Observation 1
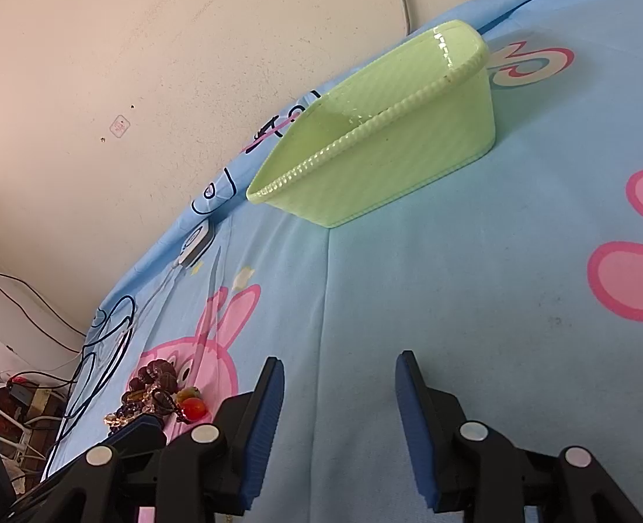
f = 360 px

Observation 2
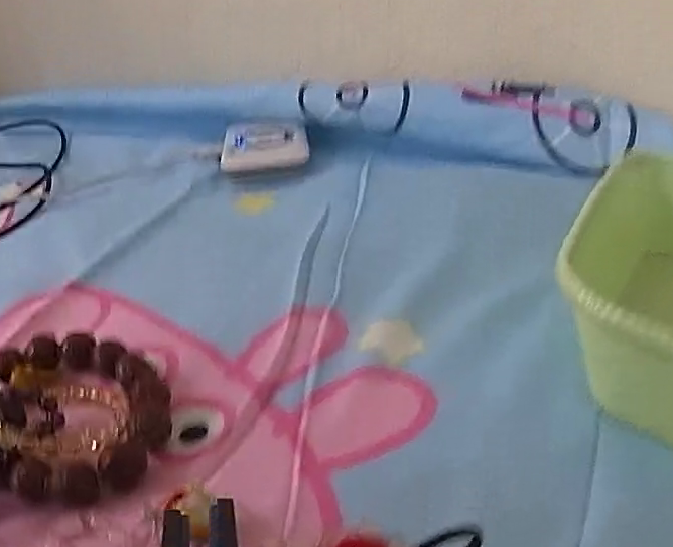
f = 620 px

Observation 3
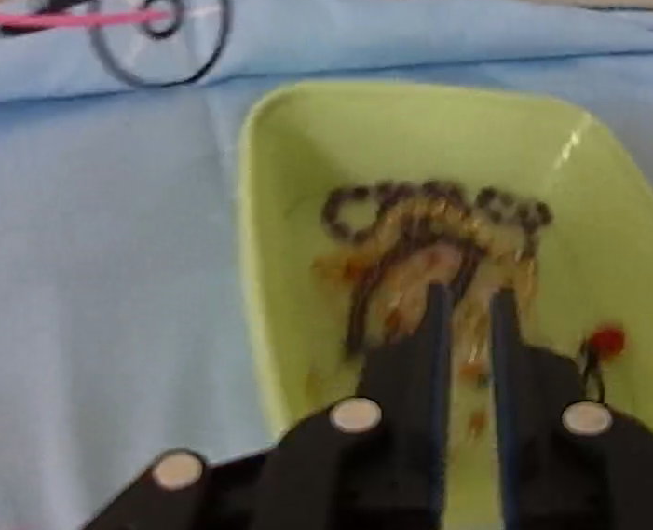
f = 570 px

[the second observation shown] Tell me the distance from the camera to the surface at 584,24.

37.0 centimetres

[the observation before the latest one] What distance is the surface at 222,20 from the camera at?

46.7 centimetres

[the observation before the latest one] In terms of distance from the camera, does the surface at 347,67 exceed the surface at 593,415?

yes

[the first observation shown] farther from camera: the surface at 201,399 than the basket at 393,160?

yes

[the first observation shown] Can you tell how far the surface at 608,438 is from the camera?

6.3 centimetres

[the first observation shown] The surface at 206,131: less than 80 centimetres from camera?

yes

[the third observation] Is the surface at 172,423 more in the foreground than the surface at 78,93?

yes

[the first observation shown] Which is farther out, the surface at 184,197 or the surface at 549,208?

the surface at 184,197

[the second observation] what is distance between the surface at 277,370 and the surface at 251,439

3.8 centimetres

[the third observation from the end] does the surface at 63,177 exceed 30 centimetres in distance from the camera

yes

